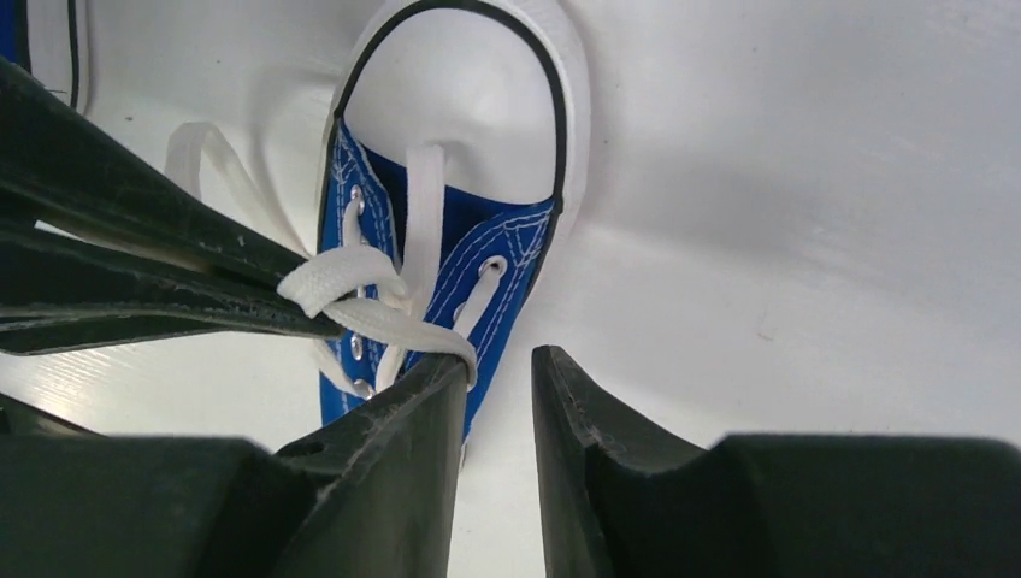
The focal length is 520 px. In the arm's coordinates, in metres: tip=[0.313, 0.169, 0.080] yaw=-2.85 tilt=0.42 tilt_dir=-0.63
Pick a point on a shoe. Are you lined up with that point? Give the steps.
Shoe: at (43, 24)
Where the gripper would land: (520, 300)
Offset right in the picture ≈ -0.209 m
Offset up in the picture ≈ 0.075 m
Picture right, in the arm's axes = (cos(yaw), sin(yaw)) = (cos(-2.85), sin(-2.85)) = (-0.958, -0.287)
Picture up, in the arm's axes = (-sin(yaw), cos(yaw)) = (0.287, -0.958)
Move = offset right · picture right + offset up · picture up = -0.209 · (-0.958, -0.287) + 0.075 · (0.287, -0.958) = (0.222, -0.012) m
Target = tip + move = (0.313, 0.169) + (0.222, -0.012) = (0.535, 0.157) m
Length of the move = √(0.222² + (-0.012)²) = 0.222 m
Lined up (within 0.02 m)? 0.222 ≥ 0.02, so no
